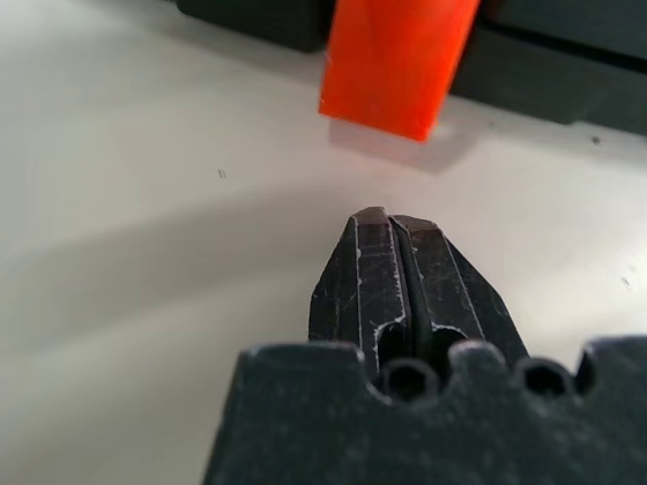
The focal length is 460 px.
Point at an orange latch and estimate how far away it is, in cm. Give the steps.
Position in the image: (403, 15)
Opposite edges: (333, 24), (461, 52)
Apparent size = √((461 - 333)² + (52 - 24)²) = 131 px
Physical size ≈ 2.8 cm
Distance from the camera = focal length · physical size / apparent size = 460 · 2.8 / 131 = 9.8 cm
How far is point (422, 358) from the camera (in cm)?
6.5
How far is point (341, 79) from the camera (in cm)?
10.3
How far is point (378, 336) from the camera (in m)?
0.062
